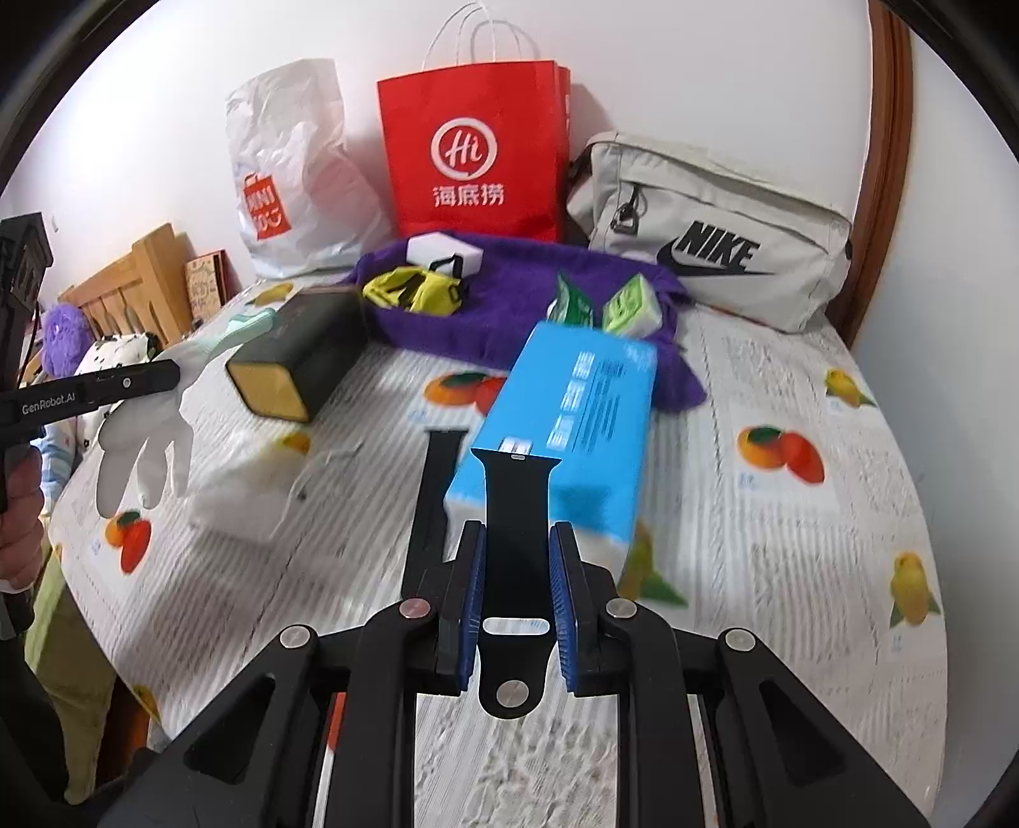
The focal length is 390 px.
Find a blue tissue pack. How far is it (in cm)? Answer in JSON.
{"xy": [574, 398], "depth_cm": 21.2}
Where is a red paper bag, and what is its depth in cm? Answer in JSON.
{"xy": [476, 136], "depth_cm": 37.4}
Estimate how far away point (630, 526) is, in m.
0.164
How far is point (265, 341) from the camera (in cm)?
26.4
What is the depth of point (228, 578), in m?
0.190
